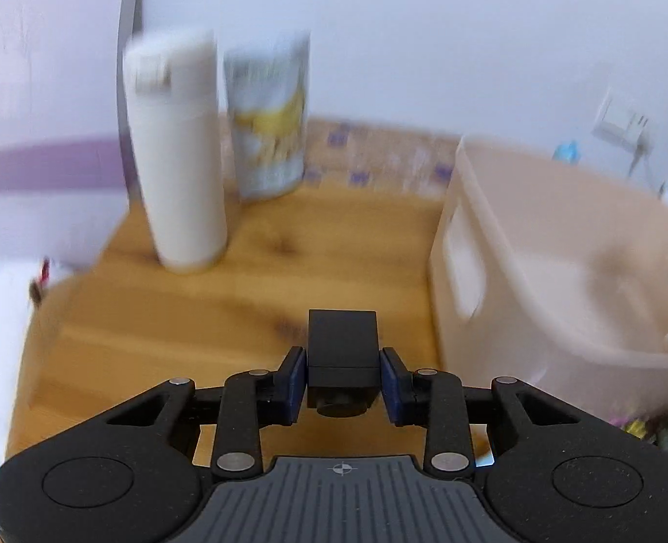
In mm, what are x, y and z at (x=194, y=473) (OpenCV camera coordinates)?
(-26, 37, 56)

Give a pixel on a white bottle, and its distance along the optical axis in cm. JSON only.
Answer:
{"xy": [176, 155], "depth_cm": 20.6}

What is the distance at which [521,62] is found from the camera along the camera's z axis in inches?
17.19

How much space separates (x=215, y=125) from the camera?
217 millimetres

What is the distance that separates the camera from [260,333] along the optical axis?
9.60 inches

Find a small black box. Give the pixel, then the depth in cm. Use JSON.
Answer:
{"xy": [343, 345], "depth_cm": 13.8}

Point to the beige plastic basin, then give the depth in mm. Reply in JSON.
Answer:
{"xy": [539, 262], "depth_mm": 317}

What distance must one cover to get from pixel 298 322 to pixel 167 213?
0.403 ft

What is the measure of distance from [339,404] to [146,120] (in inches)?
7.47

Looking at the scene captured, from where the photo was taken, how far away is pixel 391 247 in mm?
321

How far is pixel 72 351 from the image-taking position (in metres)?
0.208

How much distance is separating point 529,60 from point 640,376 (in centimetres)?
51.2

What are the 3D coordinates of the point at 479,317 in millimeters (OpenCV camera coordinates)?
(75, 24, 176)

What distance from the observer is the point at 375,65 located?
46.2cm

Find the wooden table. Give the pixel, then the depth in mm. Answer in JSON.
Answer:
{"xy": [198, 311], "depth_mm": 251}

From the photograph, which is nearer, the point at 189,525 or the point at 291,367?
the point at 189,525

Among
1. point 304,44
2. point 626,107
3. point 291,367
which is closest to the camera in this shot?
point 291,367

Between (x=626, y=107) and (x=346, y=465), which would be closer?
(x=346, y=465)

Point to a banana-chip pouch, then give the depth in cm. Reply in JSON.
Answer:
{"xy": [267, 116], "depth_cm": 31.0}

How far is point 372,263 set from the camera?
30.4 cm

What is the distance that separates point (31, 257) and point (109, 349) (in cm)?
54.3

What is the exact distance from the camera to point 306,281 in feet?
0.924
